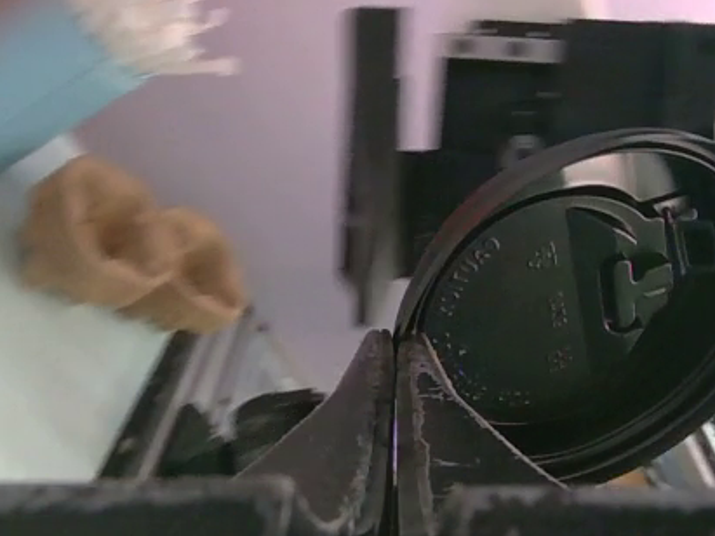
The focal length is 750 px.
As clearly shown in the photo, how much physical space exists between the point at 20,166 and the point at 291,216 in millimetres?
286

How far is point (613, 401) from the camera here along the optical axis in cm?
17.2

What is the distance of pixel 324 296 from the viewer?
35.13 inches

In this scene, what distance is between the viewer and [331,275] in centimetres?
87.8

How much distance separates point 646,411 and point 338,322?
0.743 metres

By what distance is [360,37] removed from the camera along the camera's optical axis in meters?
0.265

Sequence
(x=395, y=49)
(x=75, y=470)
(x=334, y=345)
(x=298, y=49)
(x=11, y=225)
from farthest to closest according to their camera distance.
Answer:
1. (x=334, y=345)
2. (x=298, y=49)
3. (x=11, y=225)
4. (x=75, y=470)
5. (x=395, y=49)

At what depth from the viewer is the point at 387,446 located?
90mm

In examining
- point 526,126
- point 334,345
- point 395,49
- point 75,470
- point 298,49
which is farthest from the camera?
point 334,345

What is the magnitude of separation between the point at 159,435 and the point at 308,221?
0.300 meters

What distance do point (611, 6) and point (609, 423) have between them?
626 mm

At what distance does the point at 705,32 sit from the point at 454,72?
92 mm

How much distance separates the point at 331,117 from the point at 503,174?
0.654m

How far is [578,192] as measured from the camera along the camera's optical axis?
15.3cm

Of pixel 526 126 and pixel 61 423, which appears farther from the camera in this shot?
pixel 61 423

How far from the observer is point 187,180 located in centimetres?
83.1

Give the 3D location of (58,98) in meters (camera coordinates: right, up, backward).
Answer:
(-0.221, 0.126, -0.566)

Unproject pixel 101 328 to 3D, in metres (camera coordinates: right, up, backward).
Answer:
(-0.218, -0.051, -0.658)

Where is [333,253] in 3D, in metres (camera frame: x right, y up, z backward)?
(-0.026, 0.017, -0.864)

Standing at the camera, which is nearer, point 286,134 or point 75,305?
point 75,305

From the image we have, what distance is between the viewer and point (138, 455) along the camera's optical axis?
0.616m

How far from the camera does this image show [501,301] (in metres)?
0.161
